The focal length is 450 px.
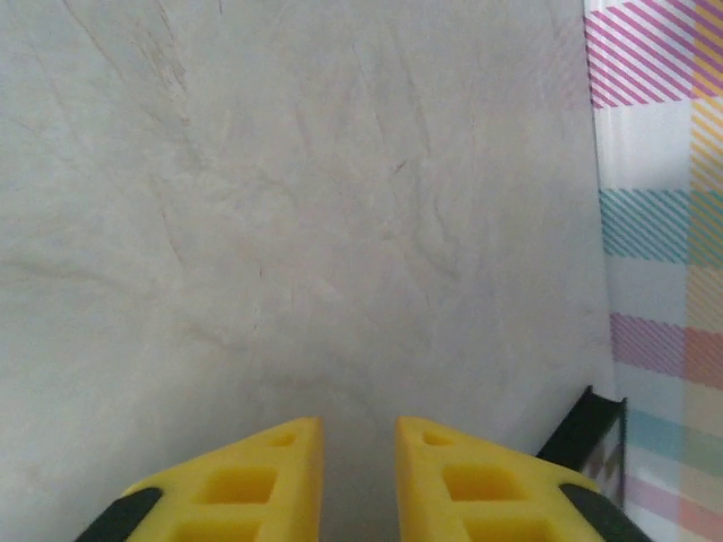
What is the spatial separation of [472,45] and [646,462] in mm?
696

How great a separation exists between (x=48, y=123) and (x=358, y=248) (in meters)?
0.158

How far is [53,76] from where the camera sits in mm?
154

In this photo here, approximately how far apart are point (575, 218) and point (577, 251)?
3.7 centimetres

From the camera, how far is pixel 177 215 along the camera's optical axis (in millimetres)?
191

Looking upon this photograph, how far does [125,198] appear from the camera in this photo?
0.578 ft

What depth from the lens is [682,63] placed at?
0.363 metres

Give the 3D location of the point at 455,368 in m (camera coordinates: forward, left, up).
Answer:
(0.350, -0.080, -0.076)

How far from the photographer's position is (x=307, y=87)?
0.723ft

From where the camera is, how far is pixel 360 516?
308mm

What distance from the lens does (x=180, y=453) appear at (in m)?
0.211

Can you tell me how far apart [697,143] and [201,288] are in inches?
17.16

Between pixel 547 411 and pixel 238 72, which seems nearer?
pixel 238 72

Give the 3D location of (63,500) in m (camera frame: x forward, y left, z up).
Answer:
(0.181, 0.120, -0.094)

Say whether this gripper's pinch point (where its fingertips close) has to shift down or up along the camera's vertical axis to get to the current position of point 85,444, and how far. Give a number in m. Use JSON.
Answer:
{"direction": "down", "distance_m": 0.036}

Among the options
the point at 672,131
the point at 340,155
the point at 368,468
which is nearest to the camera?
the point at 340,155

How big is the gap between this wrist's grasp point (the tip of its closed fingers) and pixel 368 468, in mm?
233

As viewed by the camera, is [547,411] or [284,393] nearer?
[284,393]

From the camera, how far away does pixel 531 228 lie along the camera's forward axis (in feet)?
1.277

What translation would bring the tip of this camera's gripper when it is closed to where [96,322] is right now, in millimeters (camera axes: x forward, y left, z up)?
(84, 105, 15)

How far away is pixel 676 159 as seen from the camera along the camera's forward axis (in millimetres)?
409

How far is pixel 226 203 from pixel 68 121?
2.66 inches

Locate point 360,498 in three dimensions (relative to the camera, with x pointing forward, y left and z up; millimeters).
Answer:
(304, -4, -156)

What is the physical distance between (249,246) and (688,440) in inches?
26.75

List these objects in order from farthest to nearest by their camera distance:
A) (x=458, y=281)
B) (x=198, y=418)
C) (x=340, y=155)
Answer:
(x=458, y=281)
(x=340, y=155)
(x=198, y=418)

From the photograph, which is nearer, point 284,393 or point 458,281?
point 284,393

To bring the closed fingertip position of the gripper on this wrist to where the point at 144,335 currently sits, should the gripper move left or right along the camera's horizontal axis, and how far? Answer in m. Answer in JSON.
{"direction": "left", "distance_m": 0.092}
